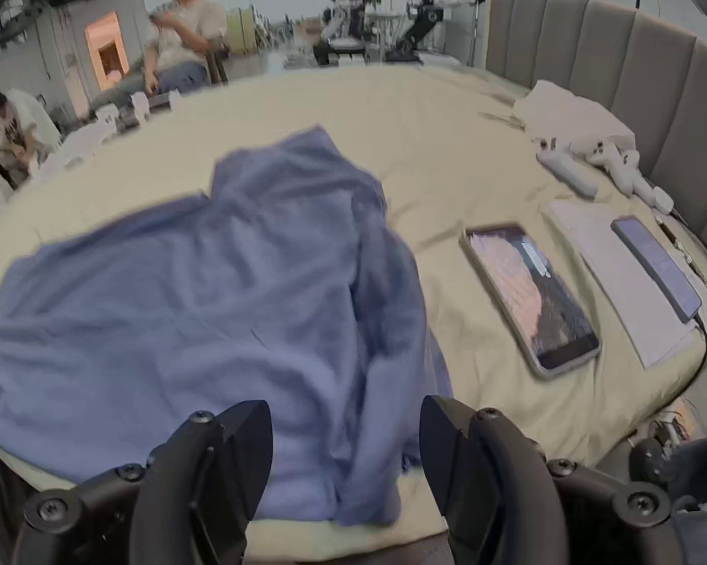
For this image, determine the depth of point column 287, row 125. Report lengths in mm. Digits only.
448
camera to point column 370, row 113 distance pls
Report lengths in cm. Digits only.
46.9
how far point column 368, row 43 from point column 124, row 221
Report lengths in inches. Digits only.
173.3
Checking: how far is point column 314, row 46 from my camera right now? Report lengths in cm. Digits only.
304.4
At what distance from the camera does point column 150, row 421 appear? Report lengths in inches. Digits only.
7.0
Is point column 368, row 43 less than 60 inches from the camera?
No
